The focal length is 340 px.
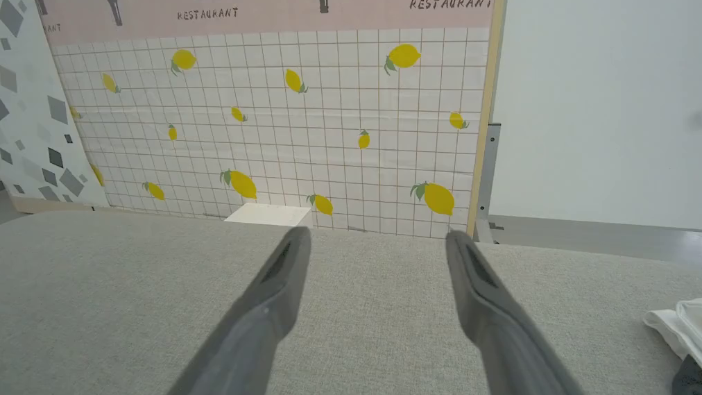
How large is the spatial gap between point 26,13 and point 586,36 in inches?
62.52

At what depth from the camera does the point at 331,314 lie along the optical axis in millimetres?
309

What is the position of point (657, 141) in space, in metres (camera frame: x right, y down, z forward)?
(0.832, -0.153, 0.878)

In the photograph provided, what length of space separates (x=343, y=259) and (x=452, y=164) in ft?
1.886

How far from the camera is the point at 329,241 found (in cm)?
43.9

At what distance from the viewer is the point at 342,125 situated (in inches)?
36.04

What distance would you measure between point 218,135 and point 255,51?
0.277 metres

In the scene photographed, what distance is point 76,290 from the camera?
36.0 cm

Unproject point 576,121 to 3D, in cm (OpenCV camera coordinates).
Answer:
(61.9, -21.0, 91.4)

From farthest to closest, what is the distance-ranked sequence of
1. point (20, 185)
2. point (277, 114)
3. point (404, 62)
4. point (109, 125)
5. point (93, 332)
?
point (20, 185)
point (109, 125)
point (277, 114)
point (404, 62)
point (93, 332)

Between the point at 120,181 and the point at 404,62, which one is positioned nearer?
the point at 404,62

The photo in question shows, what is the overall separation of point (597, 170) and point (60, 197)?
1889mm

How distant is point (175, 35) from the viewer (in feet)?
3.070

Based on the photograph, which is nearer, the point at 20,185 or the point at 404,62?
the point at 404,62

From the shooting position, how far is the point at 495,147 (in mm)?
986

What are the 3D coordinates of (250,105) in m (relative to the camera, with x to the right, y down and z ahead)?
(-0.275, -0.252, 0.963)

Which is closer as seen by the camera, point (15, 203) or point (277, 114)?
point (277, 114)

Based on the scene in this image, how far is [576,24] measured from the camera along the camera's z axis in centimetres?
82.6

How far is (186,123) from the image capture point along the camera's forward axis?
104.3 centimetres

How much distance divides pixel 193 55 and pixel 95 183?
674mm

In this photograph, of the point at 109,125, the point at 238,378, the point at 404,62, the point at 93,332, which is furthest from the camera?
the point at 109,125

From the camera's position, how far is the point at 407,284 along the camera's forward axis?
0.346 meters

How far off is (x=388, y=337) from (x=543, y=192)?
36.73 inches
